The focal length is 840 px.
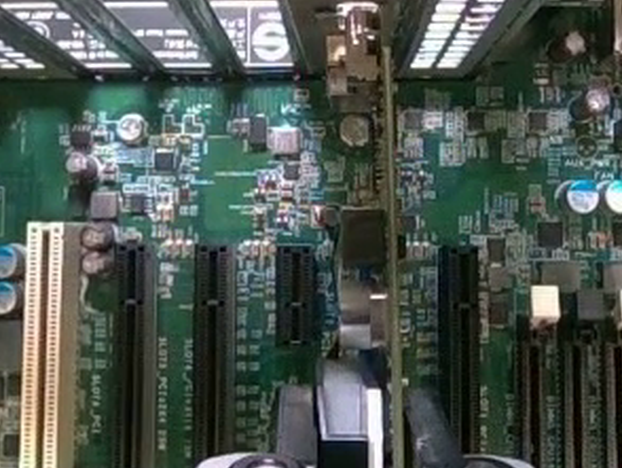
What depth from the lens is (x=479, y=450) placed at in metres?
0.206

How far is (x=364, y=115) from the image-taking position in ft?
0.702

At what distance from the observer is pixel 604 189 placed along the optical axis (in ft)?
0.688

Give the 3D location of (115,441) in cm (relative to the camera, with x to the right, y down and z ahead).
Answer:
(-4.9, 5.2, 21.2)

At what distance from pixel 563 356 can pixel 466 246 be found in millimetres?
36

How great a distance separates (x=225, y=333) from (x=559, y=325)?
0.082 meters

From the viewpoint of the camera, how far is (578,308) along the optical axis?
196mm

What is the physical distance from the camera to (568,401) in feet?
0.683

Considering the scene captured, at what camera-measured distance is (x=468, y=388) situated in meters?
0.208

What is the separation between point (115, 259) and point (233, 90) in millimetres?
53

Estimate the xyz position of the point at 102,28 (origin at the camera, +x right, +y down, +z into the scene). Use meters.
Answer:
(-0.044, -0.043, 0.172)

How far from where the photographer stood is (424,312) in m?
0.212

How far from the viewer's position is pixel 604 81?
212mm

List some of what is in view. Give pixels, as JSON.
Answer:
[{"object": "gpu", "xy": [360, 291]}]

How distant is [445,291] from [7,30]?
11.8 cm
